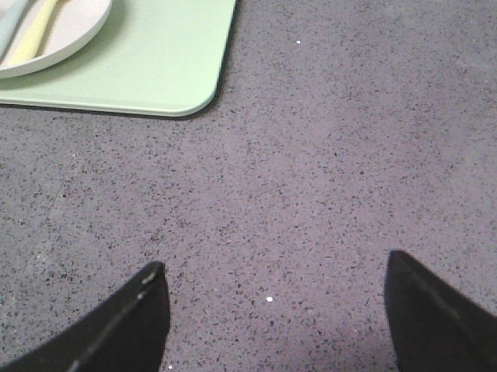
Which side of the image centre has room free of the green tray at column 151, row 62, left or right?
right
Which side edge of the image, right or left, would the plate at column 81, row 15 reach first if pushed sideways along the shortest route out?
left
